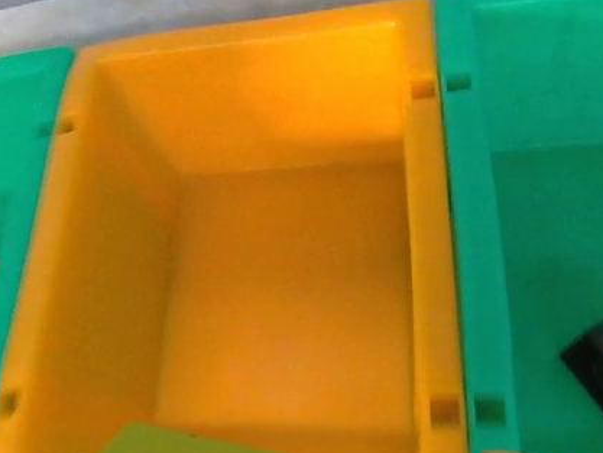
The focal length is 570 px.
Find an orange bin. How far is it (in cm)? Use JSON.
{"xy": [240, 275], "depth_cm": 23.7}
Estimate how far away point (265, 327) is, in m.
0.228
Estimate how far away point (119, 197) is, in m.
0.211
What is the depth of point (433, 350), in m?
0.136
